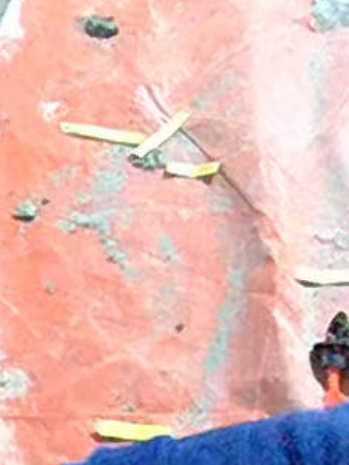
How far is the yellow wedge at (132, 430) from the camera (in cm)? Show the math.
Edge pixels: (92, 429), (172, 434)
Actual size ≈ 6.5 cm
Size in pixels = √((172 - 92)² + (434 - 429)²) = 80 px
Focal length ≈ 830 px
Depth = focal length · actual size / size in pixels = 830 · 6.5 / 80 = 67.4 cm
